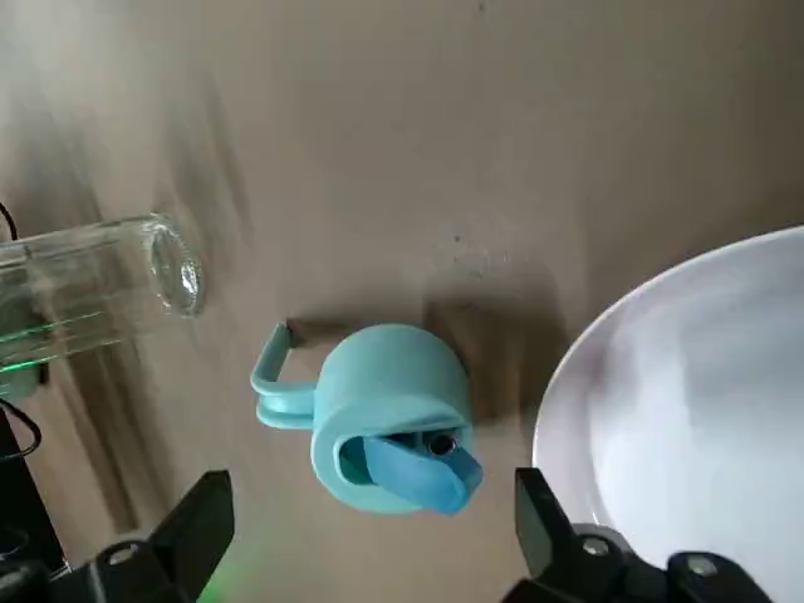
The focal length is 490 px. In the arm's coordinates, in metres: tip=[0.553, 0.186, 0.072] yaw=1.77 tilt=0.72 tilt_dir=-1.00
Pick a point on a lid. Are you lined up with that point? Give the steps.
Lid: at (383, 413)
Spot straight below the gripper: (394, 460)
Offset right in the picture ≈ -0.007 m
Offset up in the picture ≈ 0.014 m
Picture right, in the arm's axes = (cos(yaw), sin(yaw)) = (cos(1.77), sin(1.77)) = (-0.198, 0.980)
Picture up, in the arm's axes = (-sin(yaw), cos(yaw)) = (-0.980, -0.198)
Move = offset right · picture right + offset up · picture up = -0.007 · (-0.198, 0.980) + 0.014 · (-0.980, -0.198) = (-0.012, -0.010) m
Goal = tip + move = (0.553, 0.186) + (-0.012, -0.010) = (0.541, 0.176) m
Distance to move = √((-0.012)² + (-0.010)²) = 0.016 m
Lined up (within 0.02 m)? 0.016 < 0.02, so yes
